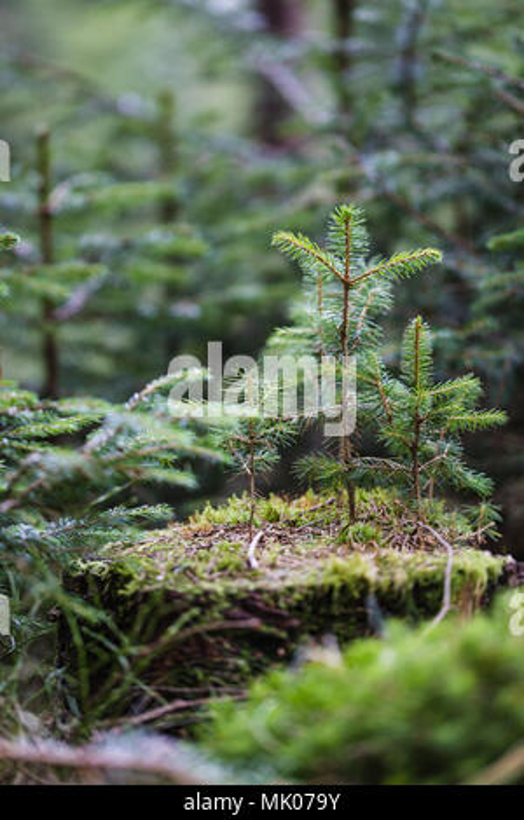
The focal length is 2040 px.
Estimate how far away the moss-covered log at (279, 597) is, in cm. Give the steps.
Edge pixels: (67, 686), (490, 514)
True size ≈ 38.3 cm
Apparent size = √((490 - 67)² + (686 - 514)²) = 457 px
Depth = focal length · true size / apparent size = 2040 · 38.3 / 457 = 171.0 cm
